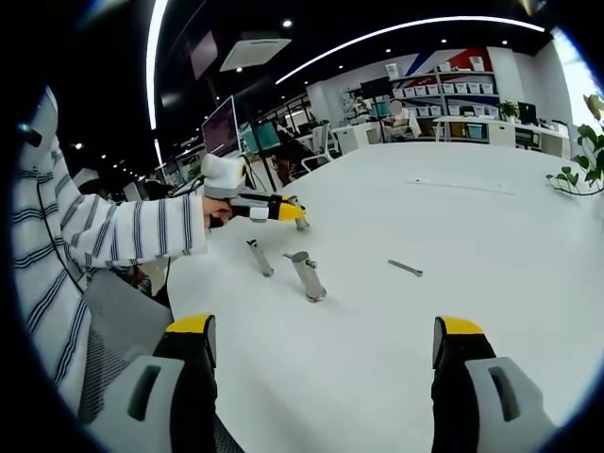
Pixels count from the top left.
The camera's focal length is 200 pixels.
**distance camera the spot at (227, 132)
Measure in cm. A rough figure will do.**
I'd estimate 66 cm.

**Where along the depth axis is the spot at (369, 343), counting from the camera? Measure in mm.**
About 164 mm.

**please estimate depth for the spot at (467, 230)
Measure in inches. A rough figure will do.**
It's about 10 in away.

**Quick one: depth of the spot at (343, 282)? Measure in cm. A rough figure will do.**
It's about 25 cm away.

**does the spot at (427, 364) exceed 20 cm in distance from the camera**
No

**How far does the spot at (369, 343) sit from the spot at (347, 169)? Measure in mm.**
Estimated: 641 mm.

